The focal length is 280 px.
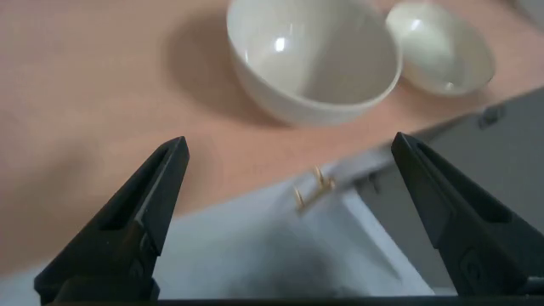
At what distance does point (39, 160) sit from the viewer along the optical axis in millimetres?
167

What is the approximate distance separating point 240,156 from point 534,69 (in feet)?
1.39

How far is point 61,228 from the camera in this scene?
0.15 metres

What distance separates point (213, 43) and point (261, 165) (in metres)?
0.13

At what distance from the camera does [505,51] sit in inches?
14.73

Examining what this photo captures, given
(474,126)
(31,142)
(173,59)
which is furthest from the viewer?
(474,126)

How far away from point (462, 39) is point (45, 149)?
452mm

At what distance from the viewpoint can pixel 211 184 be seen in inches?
7.22

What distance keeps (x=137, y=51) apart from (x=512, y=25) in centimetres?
53.4

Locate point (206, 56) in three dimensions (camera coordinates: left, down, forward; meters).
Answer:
(0.057, -0.088, 0.243)

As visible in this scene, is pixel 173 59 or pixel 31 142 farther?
pixel 173 59

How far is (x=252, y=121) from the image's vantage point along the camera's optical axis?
21.7 centimetres

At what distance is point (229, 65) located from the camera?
9.59 inches

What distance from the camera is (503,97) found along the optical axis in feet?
1.03

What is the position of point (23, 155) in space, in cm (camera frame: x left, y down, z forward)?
(15.0, 0.0, 16.7)

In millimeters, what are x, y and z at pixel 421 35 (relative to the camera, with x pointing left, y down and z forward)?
(-187, -151, 342)

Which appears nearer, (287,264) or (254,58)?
(254,58)

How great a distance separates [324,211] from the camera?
3.407ft

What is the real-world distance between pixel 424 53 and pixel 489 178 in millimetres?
410

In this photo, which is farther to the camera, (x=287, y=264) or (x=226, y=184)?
(x=287, y=264)

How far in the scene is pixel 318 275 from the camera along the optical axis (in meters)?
0.94

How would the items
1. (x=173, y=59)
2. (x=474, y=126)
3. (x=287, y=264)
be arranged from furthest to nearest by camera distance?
(x=287, y=264), (x=474, y=126), (x=173, y=59)

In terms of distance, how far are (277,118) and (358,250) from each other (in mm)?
925
